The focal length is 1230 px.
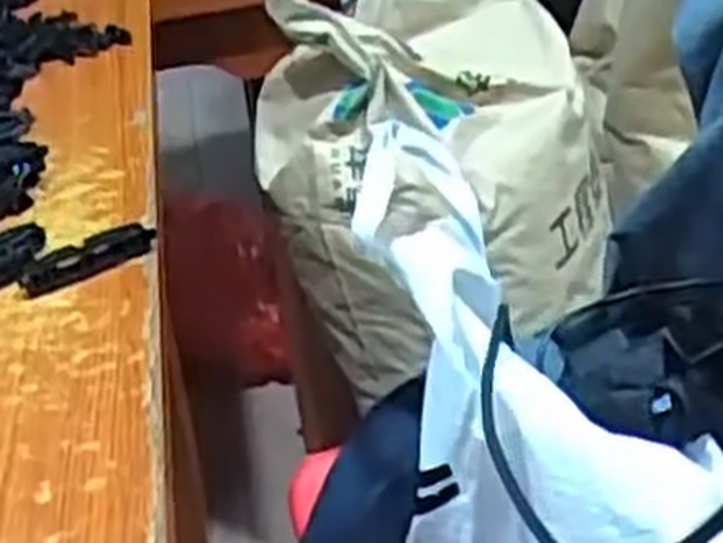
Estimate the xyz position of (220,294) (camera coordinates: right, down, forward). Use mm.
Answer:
(-168, 26, 1461)

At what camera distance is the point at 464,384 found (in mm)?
578

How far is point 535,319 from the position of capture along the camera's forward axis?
1.091m

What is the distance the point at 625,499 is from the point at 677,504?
22 mm

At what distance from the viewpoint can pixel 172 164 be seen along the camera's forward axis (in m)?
1.872

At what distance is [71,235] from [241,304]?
0.747 meters

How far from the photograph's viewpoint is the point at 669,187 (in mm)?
748

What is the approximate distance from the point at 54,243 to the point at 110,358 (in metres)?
0.125

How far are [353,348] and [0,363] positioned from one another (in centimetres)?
50.7

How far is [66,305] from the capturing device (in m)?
0.669

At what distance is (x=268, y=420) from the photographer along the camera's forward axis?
1443mm

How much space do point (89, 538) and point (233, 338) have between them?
0.931 m

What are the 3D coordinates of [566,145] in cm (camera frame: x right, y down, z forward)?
(17.6, -11.1, 108.3)

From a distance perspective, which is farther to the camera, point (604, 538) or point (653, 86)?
point (653, 86)

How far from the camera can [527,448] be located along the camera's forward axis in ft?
1.879

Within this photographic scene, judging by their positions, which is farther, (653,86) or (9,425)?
(653,86)

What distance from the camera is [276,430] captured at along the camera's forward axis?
56.52 inches

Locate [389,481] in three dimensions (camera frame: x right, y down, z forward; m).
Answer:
(0.016, 0.128, 0.785)

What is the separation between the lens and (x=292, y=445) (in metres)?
1.431

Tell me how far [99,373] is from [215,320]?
2.702 feet
